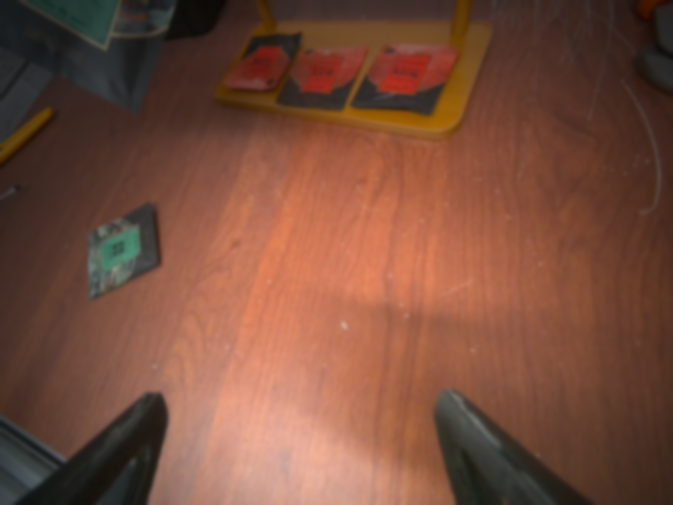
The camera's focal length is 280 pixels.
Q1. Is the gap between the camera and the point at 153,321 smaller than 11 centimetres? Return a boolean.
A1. false

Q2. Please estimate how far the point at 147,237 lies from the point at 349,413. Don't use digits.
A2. twenty-six centimetres

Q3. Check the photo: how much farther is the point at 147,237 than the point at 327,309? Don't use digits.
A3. six centimetres

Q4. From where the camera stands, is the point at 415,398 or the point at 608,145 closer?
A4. the point at 415,398

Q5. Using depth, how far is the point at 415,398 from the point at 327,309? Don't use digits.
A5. eight centimetres

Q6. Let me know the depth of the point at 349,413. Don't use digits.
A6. twenty centimetres

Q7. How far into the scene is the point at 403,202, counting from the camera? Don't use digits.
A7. twenty-six centimetres

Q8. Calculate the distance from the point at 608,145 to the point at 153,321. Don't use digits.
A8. forty-one centimetres

